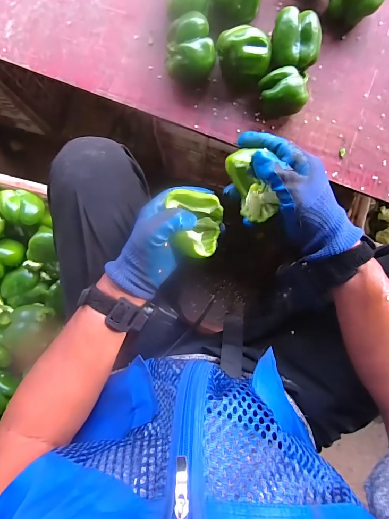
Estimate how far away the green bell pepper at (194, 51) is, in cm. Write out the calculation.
Opposite edges: (192, 11), (192, 83)
Physical span ≈ 10.5 cm
Span in pixels = 83 − 11 = 72 px
Focal length ≈ 300 px
Depth = focal length × physical span / span in pixels = 300 × 10.5 / 72 = 43.8 cm
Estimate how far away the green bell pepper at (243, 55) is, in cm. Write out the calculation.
Opposite edges: (244, 24), (244, 86)
Physical span ≈ 9.1 cm
Span in pixels = 86 − 24 = 62 px
Depth = focal length × physical span / span in pixels = 300 × 9.1 / 62 = 44.0 cm
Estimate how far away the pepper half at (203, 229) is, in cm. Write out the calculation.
Opposite edges: (192, 189), (193, 259)
Physical span ≈ 8.7 cm
Span in pixels = √((193 − 192)² + (259 − 189)²) = 70 px
Depth = focal length × physical span / span in pixels = 300 × 8.7 / 70 = 37.3 cm
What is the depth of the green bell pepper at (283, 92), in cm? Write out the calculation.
Opposite edges: (284, 66), (284, 116)
Physical span ≈ 7.4 cm
Span in pixels = 116 − 66 = 50 px
Depth = focal length × physical span / span in pixels = 300 × 7.4 / 50 = 44.4 cm
